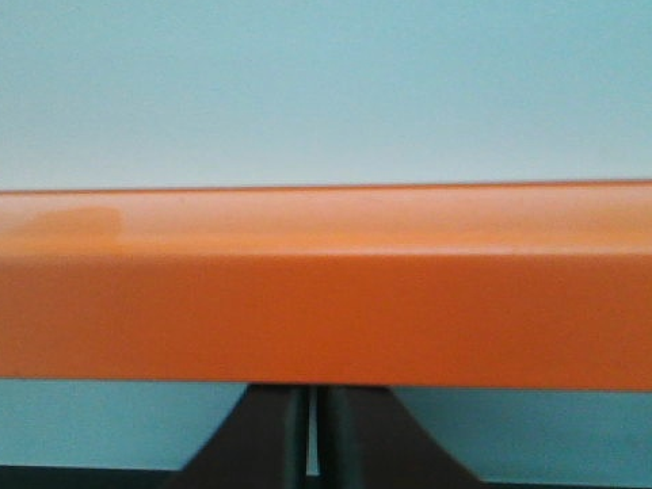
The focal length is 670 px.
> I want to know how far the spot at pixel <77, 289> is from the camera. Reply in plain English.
About 3.6 inches from the camera.
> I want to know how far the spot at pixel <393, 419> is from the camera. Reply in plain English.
About 3.5 inches from the camera.
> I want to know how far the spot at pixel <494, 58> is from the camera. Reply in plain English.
About 3.7 inches from the camera.
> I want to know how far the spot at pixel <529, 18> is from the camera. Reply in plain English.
About 3.6 inches from the camera.
